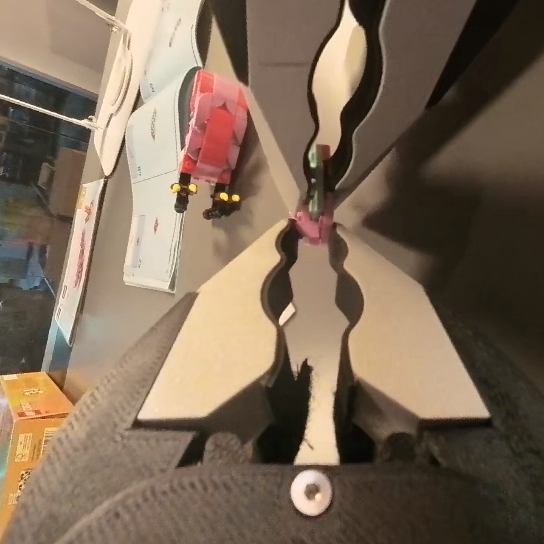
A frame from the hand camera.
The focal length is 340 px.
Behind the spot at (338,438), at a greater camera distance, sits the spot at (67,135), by three hundred sixty-four centimetres.
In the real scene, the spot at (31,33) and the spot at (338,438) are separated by four hundred thirty-five centimetres, point to point.
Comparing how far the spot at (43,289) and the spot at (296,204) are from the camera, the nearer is the spot at (296,204).
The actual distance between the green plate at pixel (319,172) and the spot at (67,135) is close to four hundred forty-one centimetres.
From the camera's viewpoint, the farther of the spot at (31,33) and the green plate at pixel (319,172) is the spot at (31,33).
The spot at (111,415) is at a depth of seven centimetres.
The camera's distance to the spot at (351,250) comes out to eleven centimetres.
